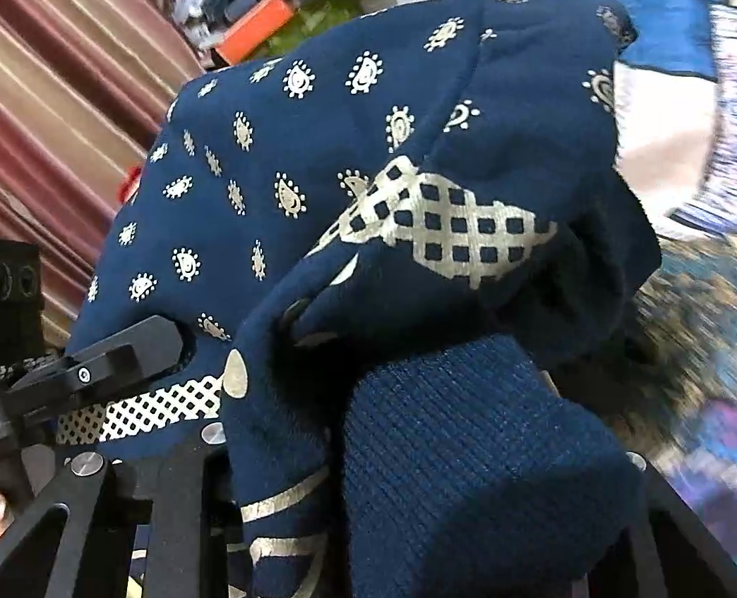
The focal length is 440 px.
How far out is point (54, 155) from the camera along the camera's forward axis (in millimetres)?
1238

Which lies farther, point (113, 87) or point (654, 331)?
point (113, 87)

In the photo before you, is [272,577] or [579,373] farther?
[579,373]

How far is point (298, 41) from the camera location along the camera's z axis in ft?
4.094

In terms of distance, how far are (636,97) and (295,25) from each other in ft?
4.145

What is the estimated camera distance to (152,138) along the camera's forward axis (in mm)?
1435

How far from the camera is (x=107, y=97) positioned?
50.97 inches

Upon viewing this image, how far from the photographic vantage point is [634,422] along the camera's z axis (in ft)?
0.692

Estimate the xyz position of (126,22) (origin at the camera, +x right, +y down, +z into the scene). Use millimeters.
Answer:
(-945, -1050, 1241)

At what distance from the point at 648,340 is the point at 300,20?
56.70 inches

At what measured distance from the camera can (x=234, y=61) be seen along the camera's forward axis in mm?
1217

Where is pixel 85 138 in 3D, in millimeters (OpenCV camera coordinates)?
(-1059, -569, 1288)

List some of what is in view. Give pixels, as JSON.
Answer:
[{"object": "ribbed navy cuff", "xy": [478, 469]}]

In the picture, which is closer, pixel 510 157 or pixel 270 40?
pixel 510 157

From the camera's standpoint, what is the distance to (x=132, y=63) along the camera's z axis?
1.305 meters

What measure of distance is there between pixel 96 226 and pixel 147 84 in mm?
584

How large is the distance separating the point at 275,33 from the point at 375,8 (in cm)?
44.6

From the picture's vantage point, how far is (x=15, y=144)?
1.127 meters
